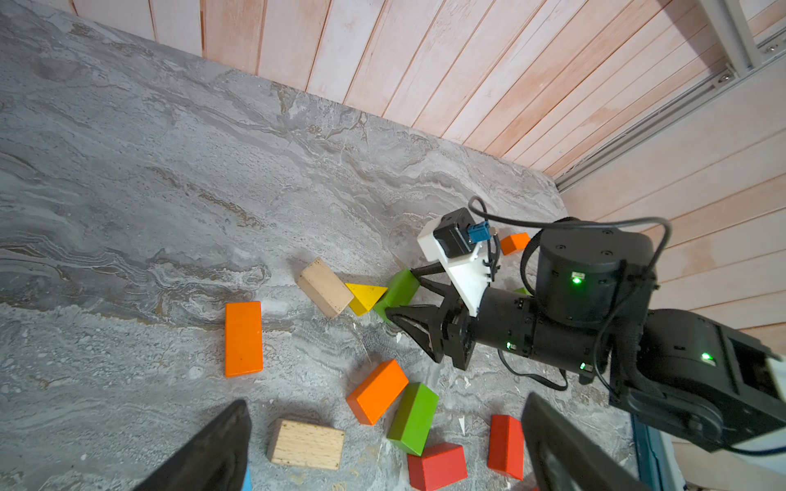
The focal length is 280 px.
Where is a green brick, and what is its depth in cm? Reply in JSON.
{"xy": [410, 426], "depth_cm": 28.4}
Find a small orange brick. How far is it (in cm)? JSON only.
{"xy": [514, 242], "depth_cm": 50.2}
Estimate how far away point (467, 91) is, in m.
0.49
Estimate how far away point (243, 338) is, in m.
0.24
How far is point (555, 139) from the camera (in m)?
0.66
